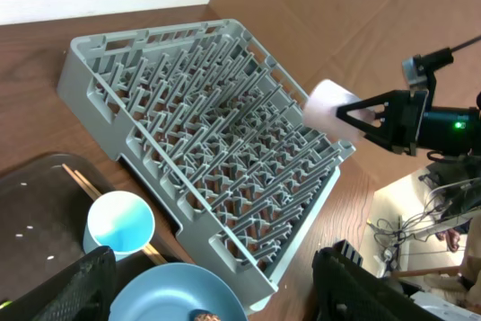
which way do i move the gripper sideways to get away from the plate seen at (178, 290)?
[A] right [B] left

[A] right

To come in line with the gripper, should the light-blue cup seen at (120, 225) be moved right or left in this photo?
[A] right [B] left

[A] right

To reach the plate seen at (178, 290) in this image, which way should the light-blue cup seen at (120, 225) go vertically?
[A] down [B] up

[A] down

